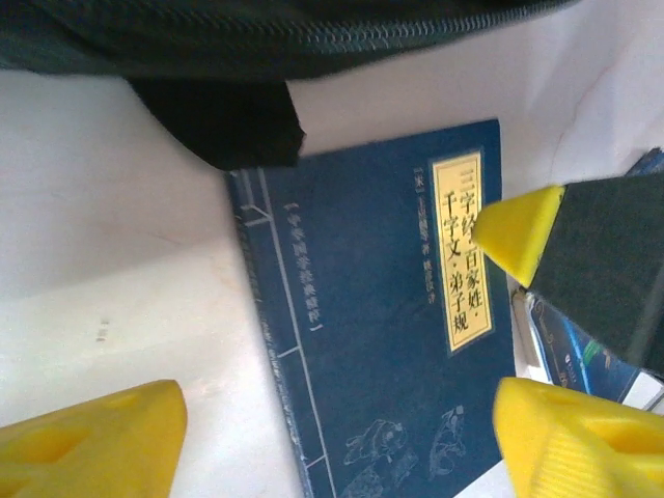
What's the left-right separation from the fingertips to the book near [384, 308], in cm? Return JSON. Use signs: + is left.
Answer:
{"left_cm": -2.0}
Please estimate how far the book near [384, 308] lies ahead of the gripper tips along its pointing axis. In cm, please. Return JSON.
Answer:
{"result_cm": 7.6}
